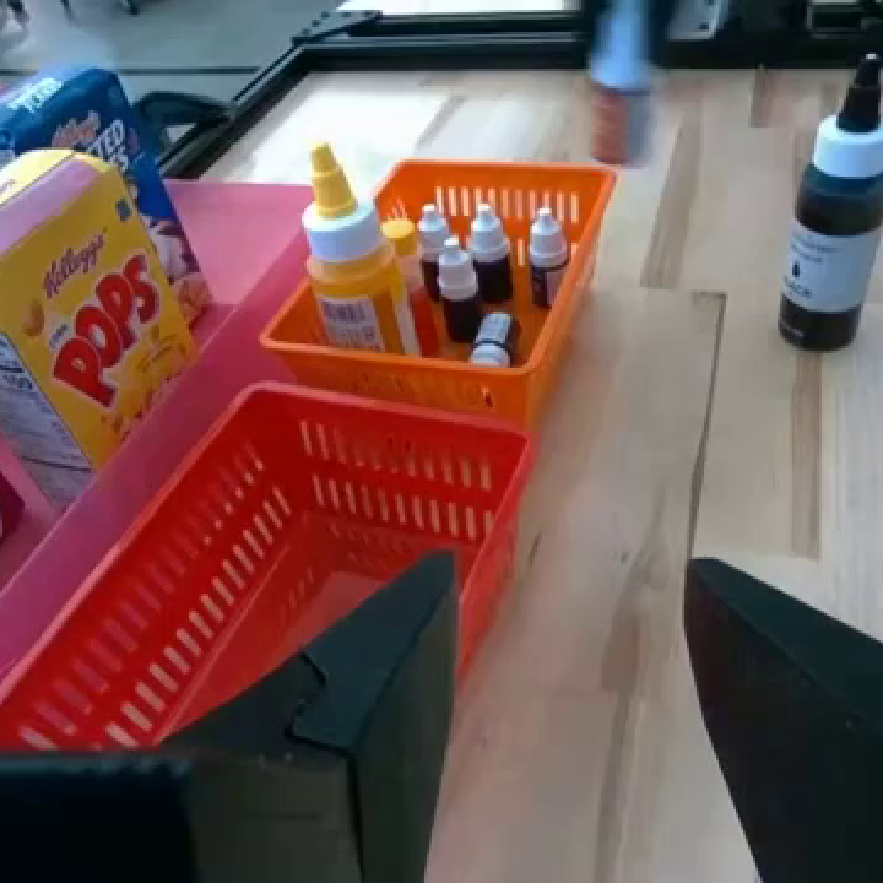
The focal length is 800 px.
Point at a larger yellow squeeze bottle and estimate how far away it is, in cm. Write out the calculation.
Pixel: (354, 271)
Edge pixels: (308, 265), (389, 245)
Size in pixels = √((389 − 308)² + (265 − 245)²) = 83 px
Actual size ≈ 3.1 cm
Distance = focal length × actual size ÷ size in pixels = 800 × 3.1 ÷ 83 = 29.9 cm
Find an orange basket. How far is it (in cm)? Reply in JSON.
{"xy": [332, 481], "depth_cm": 30.1}
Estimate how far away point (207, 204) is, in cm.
39.5
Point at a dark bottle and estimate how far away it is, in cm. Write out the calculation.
Pixel: (844, 187)
Edge pixels: (807, 349), (876, 58)
Size in pixels = √((876 − 807)² + (349 − 58)²) = 299 px
Actual size ≈ 11.8 cm
Distance = focal length × actual size ÷ size in pixels = 800 × 11.8 ÷ 299 = 31.6 cm
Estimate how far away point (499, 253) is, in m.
0.38
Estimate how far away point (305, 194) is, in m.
0.37
